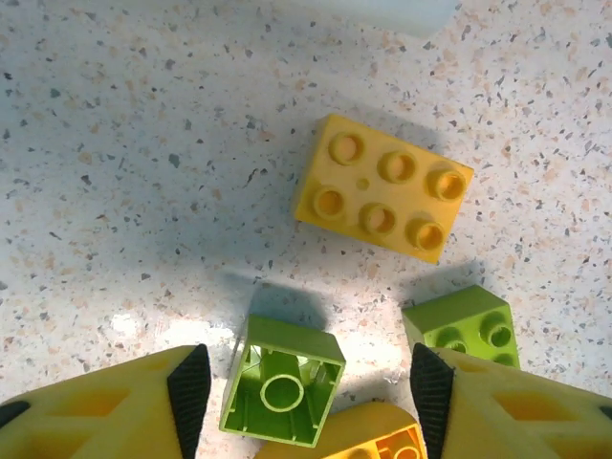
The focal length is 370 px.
Must the jaws be moved left so they line up with the yellow brick at column 383, row 186? -> Nope.
Along the gripper's pointing direction, would the yellow brick at column 383, row 186 lie beyond a 0.65 inches advance? -> Yep.
What horizontal-and-vertical displacement aligns the gripper with the upturned lime brick at column 284, row 392? (Unit: inches) Tell me briefly. -> 0.3 inches left and 1.2 inches down in the tool frame.
Along the gripper's forward direction, how far do the fingertips have left to the orange-yellow brick at column 356, row 438? (Unit: inches) Tell me briefly. -> About 0.6 inches, forward only.
Q: in the gripper's frame, how should the end effector translate to align with the orange-yellow brick at column 356, row 438? (Unit: inches) Answer in a sentence. -> Jog 0.6 inches right and 2.0 inches down.
What advance is still needed to bring the fingertips level with the upturned lime brick at column 284, row 392? (Unit: inches) Tell me briefly. -> Roughly 0.6 inches.
